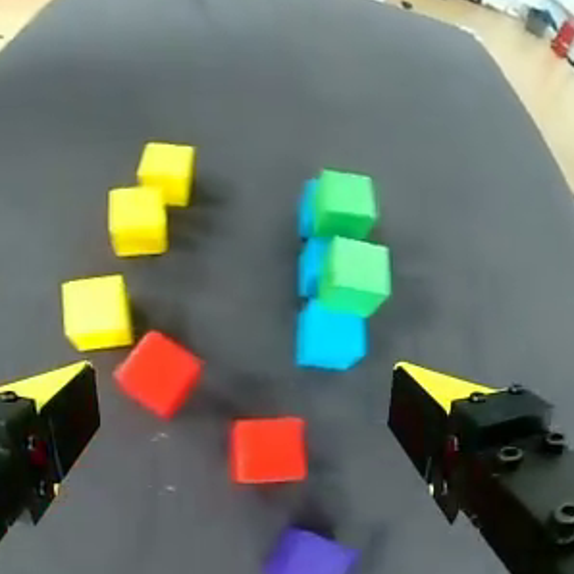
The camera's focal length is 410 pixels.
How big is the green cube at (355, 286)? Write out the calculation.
True size ≈ 3.8 cm
Opposite edges: (349, 313), (365, 242)
Apparent size = √((365 - 349)² + (313 - 242)²) = 73 px
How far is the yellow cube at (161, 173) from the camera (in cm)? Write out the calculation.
True size ≈ 3.6 cm
Opposite edges: (137, 171), (193, 176)
Apparent size = √((193 - 137)² + (176 - 171)²) = 56 px
Depth = focal length · true size / apparent size = 410 · 3.6 / 56 = 26.4 cm
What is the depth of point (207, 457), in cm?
18.4
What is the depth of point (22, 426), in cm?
6.7
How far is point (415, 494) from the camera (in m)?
0.18
